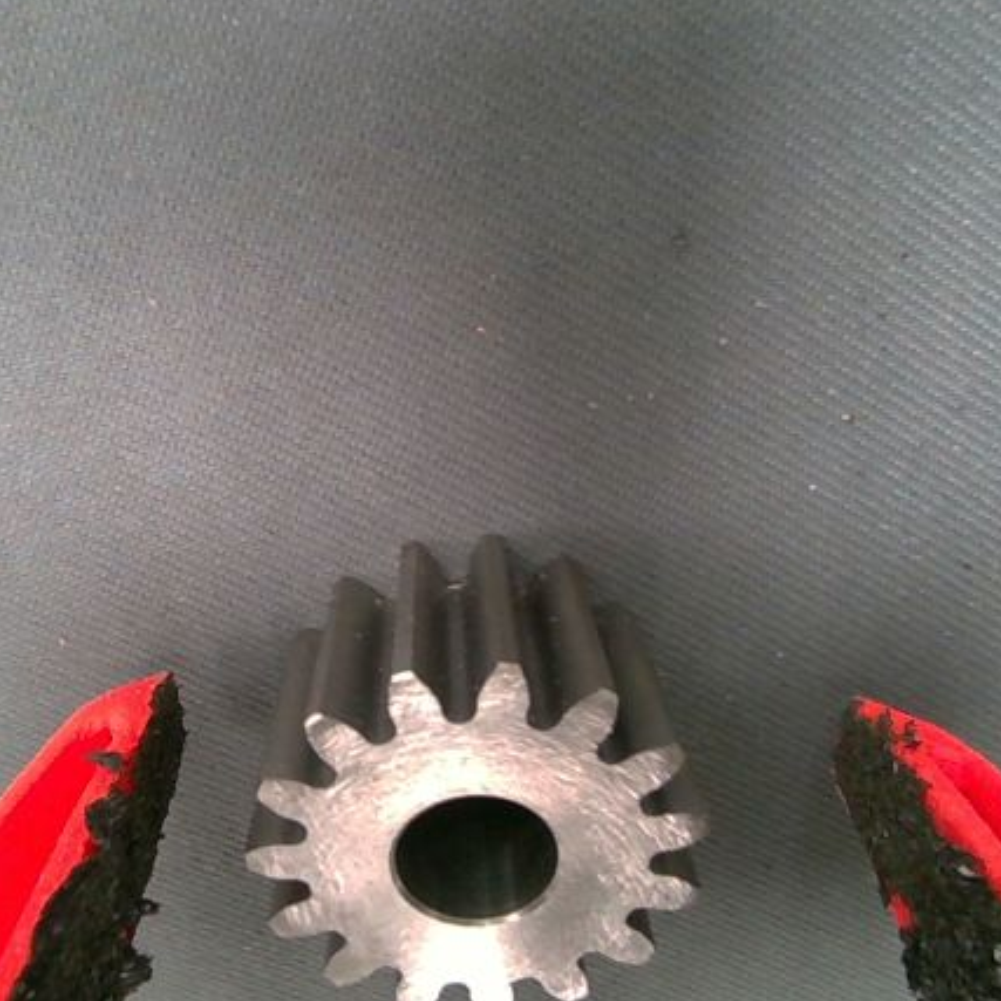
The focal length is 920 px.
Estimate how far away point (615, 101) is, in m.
0.081
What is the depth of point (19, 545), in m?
0.100
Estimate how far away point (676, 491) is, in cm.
9.7
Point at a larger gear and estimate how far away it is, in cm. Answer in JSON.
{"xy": [474, 816], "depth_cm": 9.3}
